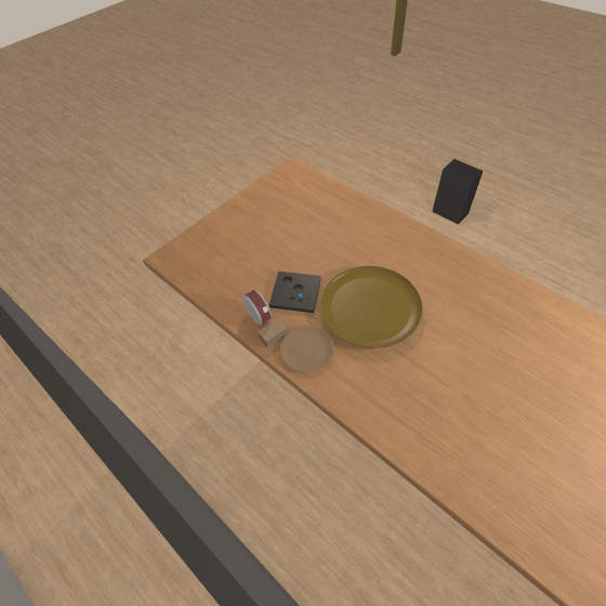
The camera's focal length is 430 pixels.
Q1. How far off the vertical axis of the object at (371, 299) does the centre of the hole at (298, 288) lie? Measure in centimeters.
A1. approximately 19.5 centimetres

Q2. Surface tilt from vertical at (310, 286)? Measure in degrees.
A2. approximately 90°

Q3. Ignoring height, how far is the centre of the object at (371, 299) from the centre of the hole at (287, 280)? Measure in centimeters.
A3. approximately 23.3 centimetres

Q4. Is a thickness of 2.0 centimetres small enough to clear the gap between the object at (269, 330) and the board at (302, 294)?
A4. yes

